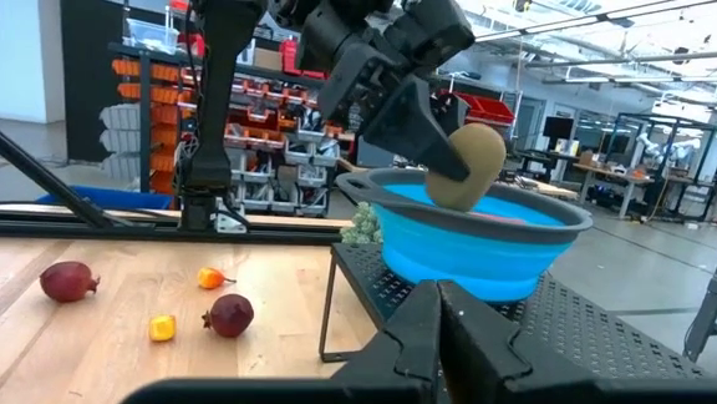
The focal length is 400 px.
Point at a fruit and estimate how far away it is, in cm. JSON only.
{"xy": [65, 279], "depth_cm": 46.5}
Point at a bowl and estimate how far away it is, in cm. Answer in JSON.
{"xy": [488, 248], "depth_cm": 28.3}
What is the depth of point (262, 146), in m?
2.308
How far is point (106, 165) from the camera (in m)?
2.544
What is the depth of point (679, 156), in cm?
585.4
